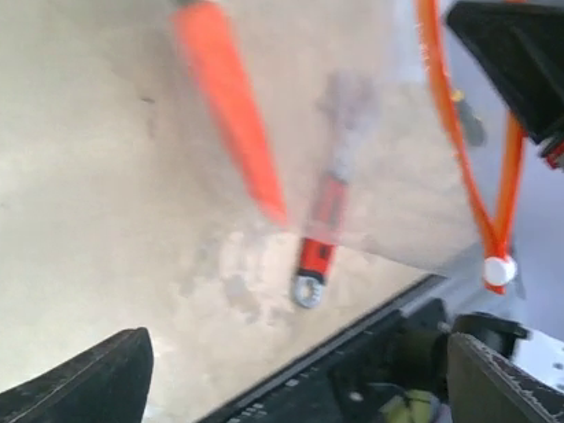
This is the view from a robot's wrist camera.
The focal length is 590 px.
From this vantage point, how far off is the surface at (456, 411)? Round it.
5 in
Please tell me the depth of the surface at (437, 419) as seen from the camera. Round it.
26 in
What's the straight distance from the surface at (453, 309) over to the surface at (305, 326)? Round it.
10 in
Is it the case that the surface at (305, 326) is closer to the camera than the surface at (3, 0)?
No
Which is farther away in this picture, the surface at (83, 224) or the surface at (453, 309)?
The surface at (453, 309)
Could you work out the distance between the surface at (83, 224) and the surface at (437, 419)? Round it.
18 in
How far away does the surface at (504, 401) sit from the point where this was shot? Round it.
4 in
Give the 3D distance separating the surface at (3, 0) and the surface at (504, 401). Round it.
17 in
